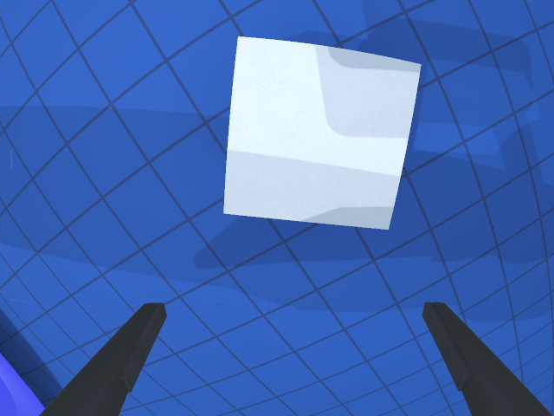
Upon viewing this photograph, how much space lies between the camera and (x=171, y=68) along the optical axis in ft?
0.33

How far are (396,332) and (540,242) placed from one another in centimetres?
7.8

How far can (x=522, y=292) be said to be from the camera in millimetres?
132

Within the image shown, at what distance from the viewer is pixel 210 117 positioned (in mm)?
107

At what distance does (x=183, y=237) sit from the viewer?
0.12 meters

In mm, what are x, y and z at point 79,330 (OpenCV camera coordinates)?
(-98, 60, 144)

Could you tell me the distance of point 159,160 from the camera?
113 mm

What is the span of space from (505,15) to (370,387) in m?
0.17

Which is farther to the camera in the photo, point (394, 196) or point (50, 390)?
point (50, 390)

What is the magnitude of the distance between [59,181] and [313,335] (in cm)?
12.1

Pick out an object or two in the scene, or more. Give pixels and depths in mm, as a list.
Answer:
- cube (317, 133): 71 mm

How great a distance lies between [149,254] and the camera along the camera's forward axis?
12.6cm

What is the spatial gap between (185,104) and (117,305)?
91 mm

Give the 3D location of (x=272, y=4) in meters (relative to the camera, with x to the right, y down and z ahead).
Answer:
(-0.002, -0.062, 0.094)

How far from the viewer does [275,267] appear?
5.00 inches

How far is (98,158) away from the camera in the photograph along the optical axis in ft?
0.37

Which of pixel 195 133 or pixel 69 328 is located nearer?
pixel 195 133
